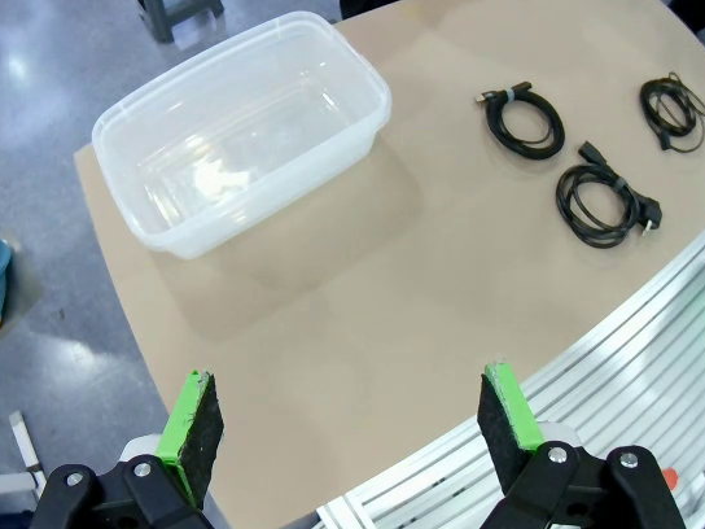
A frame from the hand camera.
Along the viewing direction, how far away is the looser coil at 675,109?
Answer:
67.1 cm.
quick q: the spot at pixel 254,405 farther from cam than the plug at 601,205? Return a boolean.
Answer:
False
Find the distance between the plug at 601,205 and the small banded coil at 525,118.
Answer:
17.0 cm.
how far is it the looser coil at 675,109 to the spot at pixel 16,416
Answer:
204.6 cm.
Do you think the spot at pixel 614,250 or the spot at pixel 16,416 is closer to the camera?
Answer:
The spot at pixel 614,250.
The small banded coil at 525,118 — depth?
Answer:
64.4 cm.
